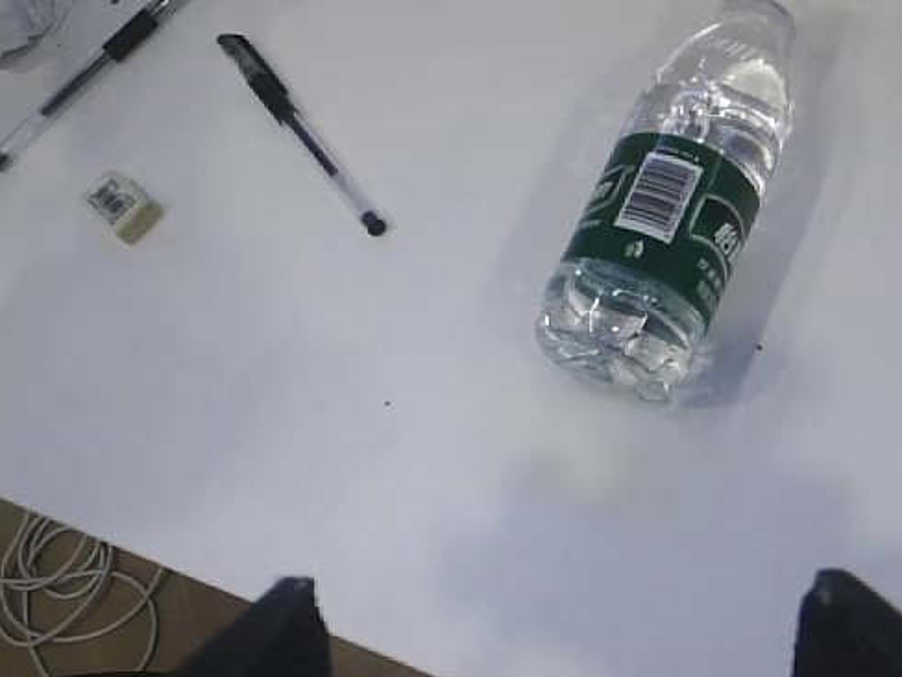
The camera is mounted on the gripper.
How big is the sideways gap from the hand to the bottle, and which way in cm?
Right by 4.8 centimeters.
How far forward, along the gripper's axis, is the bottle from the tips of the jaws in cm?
21.6 centimeters.
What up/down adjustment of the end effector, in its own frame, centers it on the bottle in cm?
Up by 0.7 centimeters.
